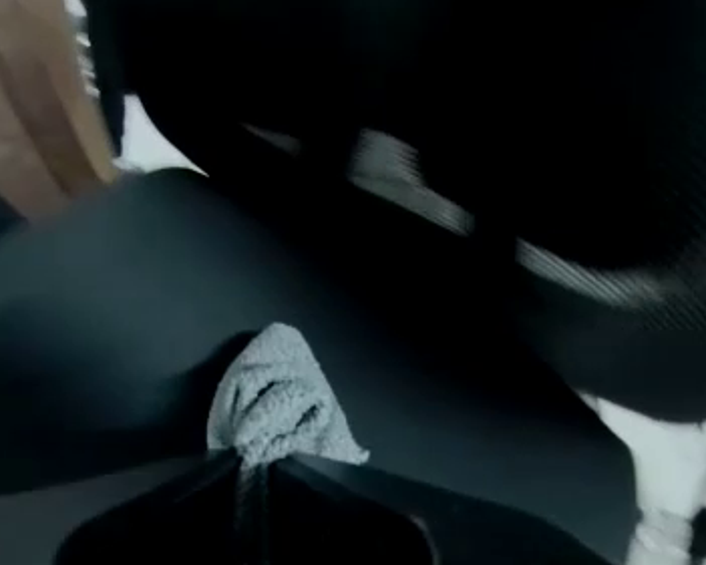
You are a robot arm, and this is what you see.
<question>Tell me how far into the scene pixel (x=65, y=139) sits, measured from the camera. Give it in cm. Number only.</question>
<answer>42.9</answer>
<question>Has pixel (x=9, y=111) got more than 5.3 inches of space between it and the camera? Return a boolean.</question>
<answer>true</answer>
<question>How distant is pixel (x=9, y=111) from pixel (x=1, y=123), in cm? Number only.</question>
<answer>3.1</answer>
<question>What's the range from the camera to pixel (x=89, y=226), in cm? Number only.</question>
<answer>19.3</answer>
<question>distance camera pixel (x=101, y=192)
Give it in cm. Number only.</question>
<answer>21.8</answer>
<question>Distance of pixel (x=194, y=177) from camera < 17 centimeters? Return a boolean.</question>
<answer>false</answer>
